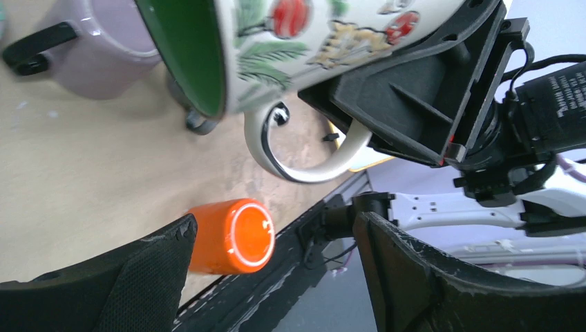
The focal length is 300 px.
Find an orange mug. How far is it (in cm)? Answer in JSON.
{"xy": [235, 238], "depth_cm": 31.0}
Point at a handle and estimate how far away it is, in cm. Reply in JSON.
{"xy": [25, 60], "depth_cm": 23.1}
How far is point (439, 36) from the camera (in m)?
0.156
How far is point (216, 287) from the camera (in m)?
0.374
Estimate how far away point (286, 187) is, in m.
0.543
